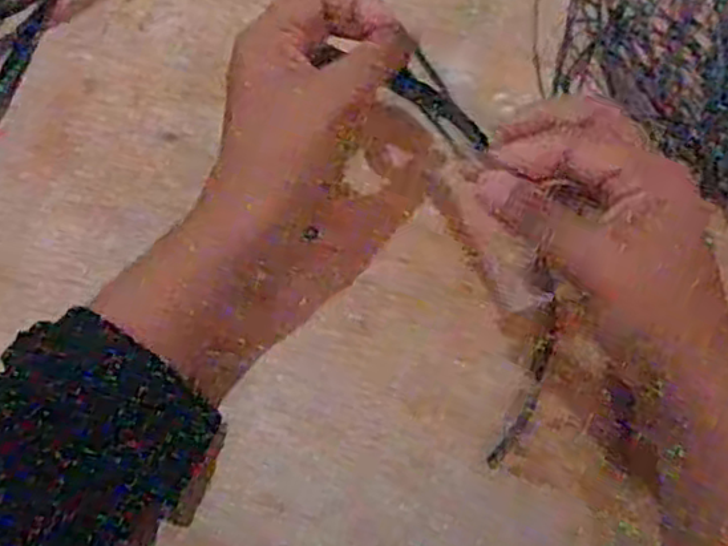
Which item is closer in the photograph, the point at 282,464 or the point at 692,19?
the point at 282,464

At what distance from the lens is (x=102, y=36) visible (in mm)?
468

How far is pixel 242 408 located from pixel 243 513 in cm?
4.8

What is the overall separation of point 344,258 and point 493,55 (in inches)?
5.49

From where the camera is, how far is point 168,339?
39.7cm

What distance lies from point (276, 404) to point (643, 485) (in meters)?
0.169

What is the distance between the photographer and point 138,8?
47.2 cm

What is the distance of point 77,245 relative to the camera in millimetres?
432

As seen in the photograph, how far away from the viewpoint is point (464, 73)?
1.507 ft

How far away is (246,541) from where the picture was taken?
0.390m

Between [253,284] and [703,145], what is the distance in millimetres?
236

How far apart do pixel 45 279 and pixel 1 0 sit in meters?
0.162

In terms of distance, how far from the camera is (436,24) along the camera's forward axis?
0.470 metres

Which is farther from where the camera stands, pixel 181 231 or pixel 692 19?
pixel 692 19

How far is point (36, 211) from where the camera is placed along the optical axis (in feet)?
1.434

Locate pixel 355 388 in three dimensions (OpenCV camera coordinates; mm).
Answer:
(-4, 56, 417)

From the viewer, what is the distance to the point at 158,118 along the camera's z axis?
454 mm

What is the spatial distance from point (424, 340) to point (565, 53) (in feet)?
0.571

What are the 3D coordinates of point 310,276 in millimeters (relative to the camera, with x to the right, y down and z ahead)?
(-26, 2, 422)

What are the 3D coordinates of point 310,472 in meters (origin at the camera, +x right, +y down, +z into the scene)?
(-0.025, 0.093, 0.403)
